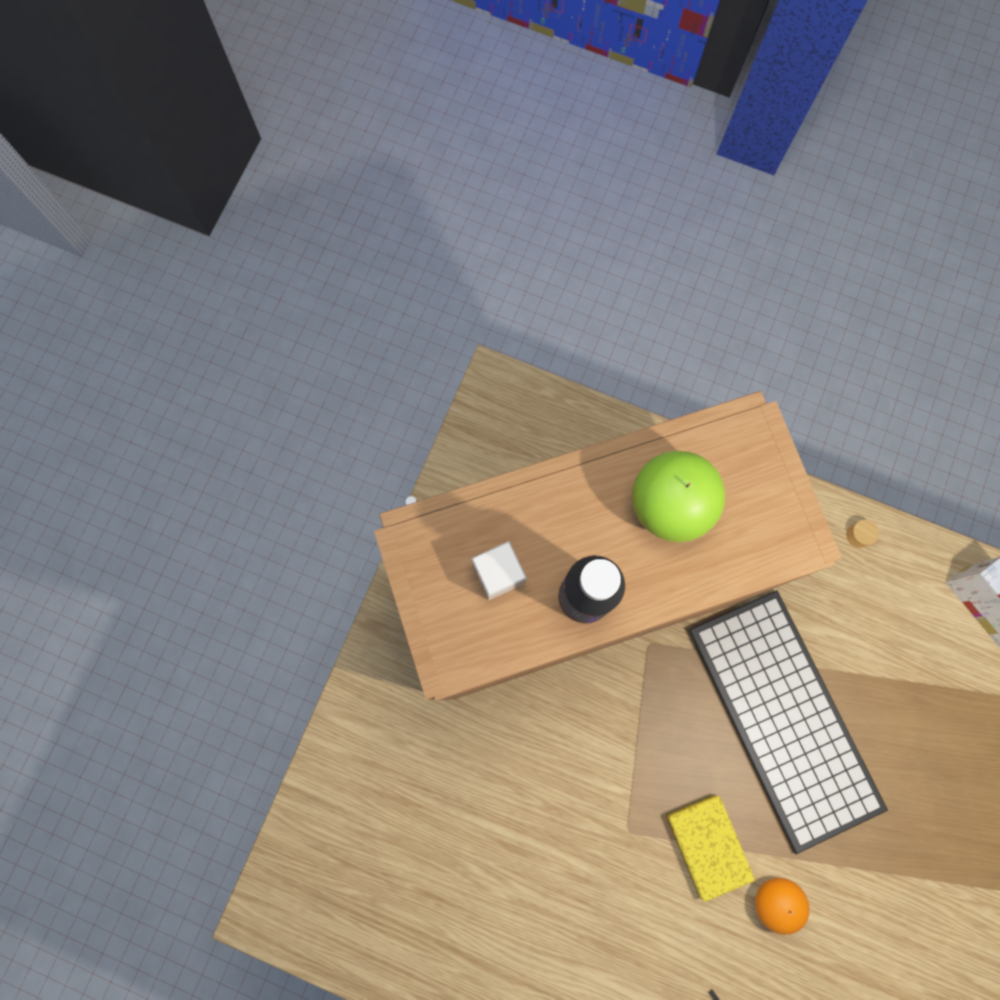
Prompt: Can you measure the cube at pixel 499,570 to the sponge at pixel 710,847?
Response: ~54.4 cm

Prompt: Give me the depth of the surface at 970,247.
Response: Maybe 211.5 cm.

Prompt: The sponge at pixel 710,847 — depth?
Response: Maybe 109.6 cm.

